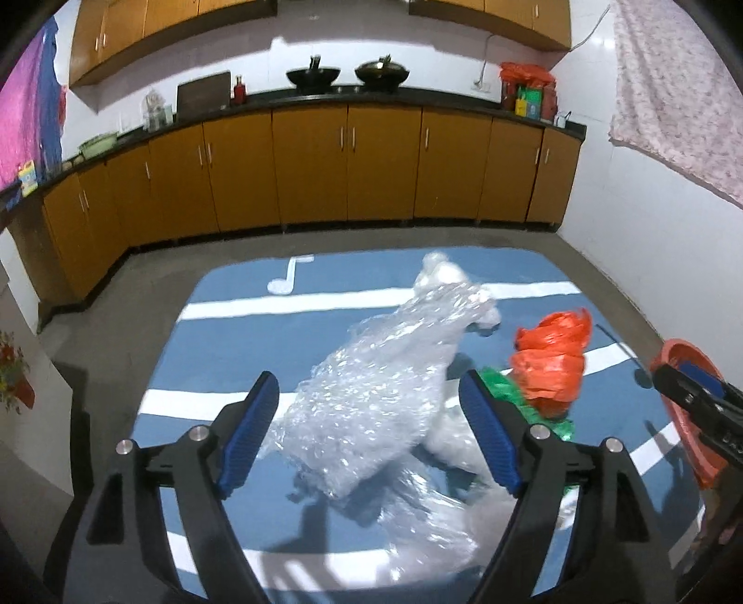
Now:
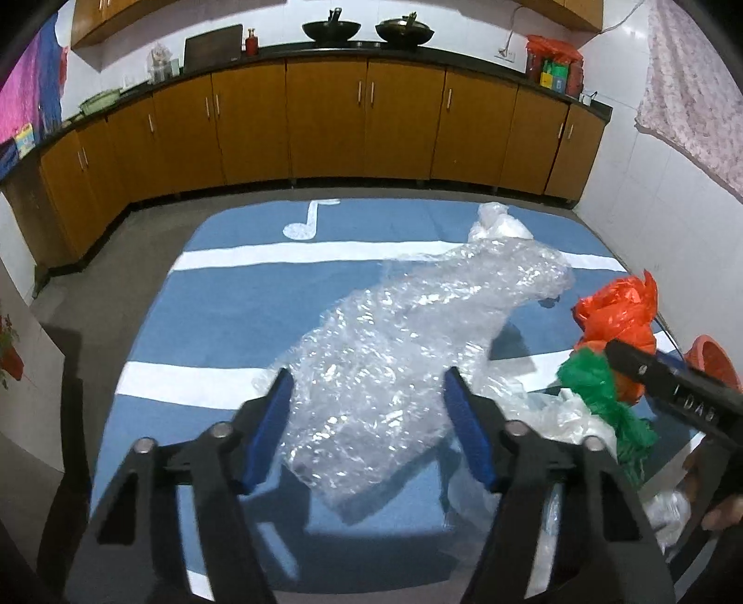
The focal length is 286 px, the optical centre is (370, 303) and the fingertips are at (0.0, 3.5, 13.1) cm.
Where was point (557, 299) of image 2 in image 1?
[494, 330]
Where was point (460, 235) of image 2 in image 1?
[409, 282]
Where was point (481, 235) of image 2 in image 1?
[423, 282]
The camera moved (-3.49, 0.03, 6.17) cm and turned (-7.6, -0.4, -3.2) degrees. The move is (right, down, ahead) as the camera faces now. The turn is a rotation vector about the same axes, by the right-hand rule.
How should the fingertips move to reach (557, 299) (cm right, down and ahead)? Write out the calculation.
Same point in image 1: (494, 330)
Lens distortion: too large to triangulate
Depth by eye ≈ 22.4 cm
Right of the camera ≈ 17.3 cm
Down from the camera ≈ -0.4 cm
From the fingertips = (right, down, depth) - fingertips = (17.3, -0.4, 22.4) - (0.0, 3.5, 13.1) = (17.3, -3.9, 9.3) cm
Is that point where the fingertips would close? no
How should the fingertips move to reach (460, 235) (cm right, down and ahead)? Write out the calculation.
Same point in image 1: (409, 282)
Lens distortion: too large to triangulate
Depth by eye ≈ 28.3 cm
Right of the camera ≈ 9.4 cm
Down from the camera ≈ -7.1 cm
From the fingertips = (right, down, depth) - fingertips = (9.4, -7.1, 28.3) - (0.0, 3.5, 13.1) = (9.4, -10.6, 15.2) cm
Is that point where the fingertips would close? no
